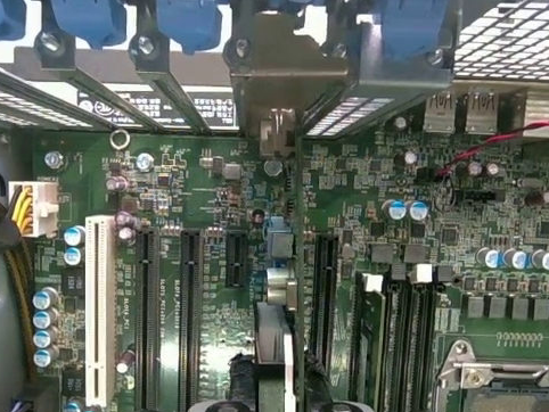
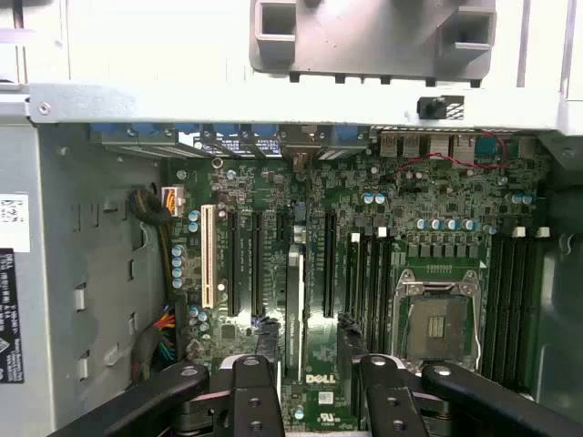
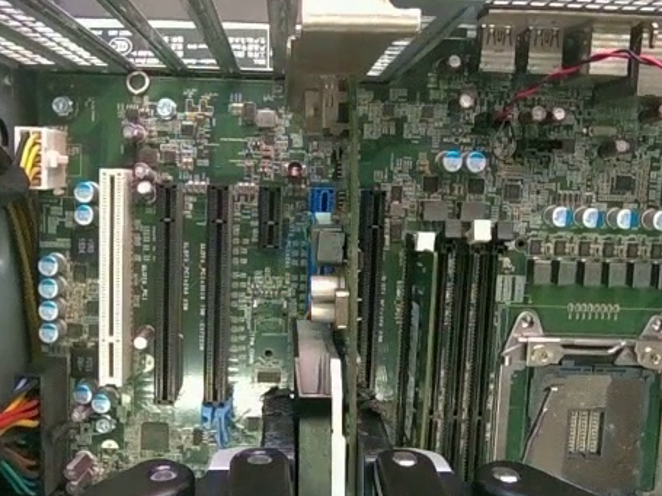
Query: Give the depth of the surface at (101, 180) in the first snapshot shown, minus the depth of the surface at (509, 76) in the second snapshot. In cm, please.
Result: -11 cm
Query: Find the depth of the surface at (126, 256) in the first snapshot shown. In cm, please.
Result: 20 cm
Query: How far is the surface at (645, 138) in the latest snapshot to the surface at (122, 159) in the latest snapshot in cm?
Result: 21 cm
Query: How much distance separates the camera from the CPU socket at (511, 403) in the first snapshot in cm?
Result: 21 cm
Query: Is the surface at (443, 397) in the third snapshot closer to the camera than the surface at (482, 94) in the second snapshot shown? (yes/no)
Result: no
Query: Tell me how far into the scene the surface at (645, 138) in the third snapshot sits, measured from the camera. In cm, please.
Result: 24 cm
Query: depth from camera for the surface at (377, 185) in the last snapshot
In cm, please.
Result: 23 cm
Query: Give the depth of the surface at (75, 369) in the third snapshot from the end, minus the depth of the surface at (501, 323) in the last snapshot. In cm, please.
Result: -4 cm
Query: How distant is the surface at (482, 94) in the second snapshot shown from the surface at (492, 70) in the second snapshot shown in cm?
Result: 21 cm
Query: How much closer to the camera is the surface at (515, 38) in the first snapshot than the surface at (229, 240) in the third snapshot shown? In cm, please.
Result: 10 cm
